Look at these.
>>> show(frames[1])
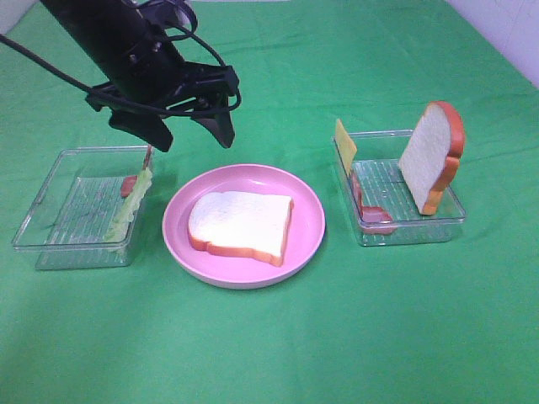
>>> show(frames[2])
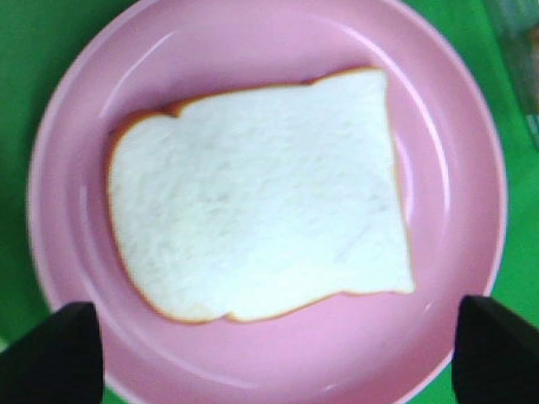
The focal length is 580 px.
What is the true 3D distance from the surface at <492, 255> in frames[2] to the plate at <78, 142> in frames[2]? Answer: 19.4 cm.
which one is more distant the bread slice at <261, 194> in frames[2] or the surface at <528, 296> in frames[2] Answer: The surface at <528, 296> in frames[2].
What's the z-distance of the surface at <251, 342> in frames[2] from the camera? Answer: 27.0 cm.
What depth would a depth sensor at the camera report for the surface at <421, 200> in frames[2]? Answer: 28.6 cm.
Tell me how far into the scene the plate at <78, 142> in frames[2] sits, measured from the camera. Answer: 23.2 cm.
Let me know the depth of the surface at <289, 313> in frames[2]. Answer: 26.1 cm.
